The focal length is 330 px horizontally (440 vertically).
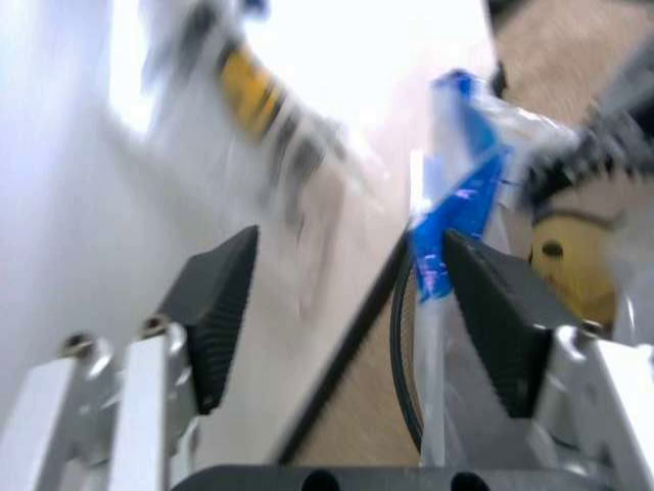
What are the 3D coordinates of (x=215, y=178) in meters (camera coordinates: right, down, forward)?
(-0.124, -0.058, 0.378)

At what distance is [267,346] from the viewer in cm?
51.8

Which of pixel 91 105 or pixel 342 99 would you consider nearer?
pixel 91 105

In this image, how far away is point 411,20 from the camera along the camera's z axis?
593 millimetres

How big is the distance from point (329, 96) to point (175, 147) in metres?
0.255

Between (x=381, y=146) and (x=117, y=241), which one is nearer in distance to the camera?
(x=117, y=241)

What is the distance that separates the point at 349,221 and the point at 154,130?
1.070 feet

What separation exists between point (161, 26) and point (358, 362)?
19.53 inches

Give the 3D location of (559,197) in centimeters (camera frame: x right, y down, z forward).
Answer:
(18.8, -2.9, 26.5)

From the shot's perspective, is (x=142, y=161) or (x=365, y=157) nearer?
(x=142, y=161)

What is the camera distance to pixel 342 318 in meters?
0.599

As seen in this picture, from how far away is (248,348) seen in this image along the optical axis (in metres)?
0.499

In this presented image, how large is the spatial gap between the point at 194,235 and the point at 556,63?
77.8 centimetres

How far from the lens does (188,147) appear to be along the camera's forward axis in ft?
1.178

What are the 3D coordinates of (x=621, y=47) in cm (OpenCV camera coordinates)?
(56.6, -28.3, 63.1)

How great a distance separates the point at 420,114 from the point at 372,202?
0.556 feet

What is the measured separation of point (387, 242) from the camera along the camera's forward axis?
638 mm

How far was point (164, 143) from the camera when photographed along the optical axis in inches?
13.46

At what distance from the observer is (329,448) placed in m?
0.599

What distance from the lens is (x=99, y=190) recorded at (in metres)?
0.367

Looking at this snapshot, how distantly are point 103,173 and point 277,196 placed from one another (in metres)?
0.199
